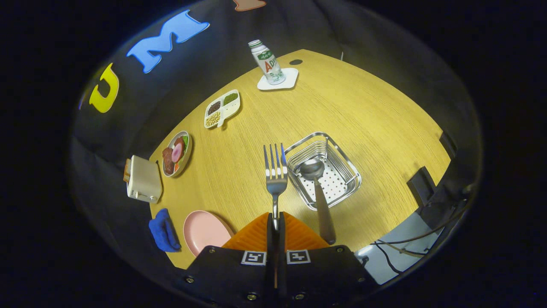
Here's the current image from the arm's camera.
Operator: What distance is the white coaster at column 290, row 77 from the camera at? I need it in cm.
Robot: 37.5 cm.
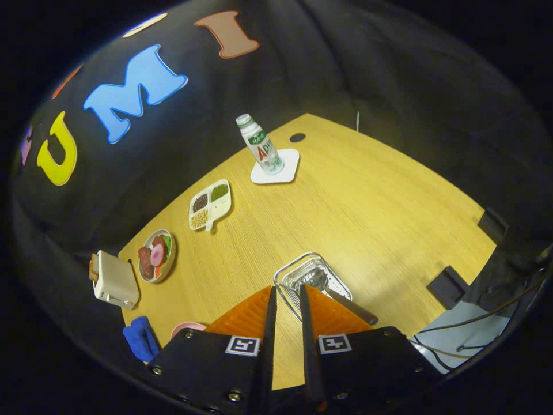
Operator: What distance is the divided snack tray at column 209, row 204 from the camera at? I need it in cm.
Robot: 51.4 cm.
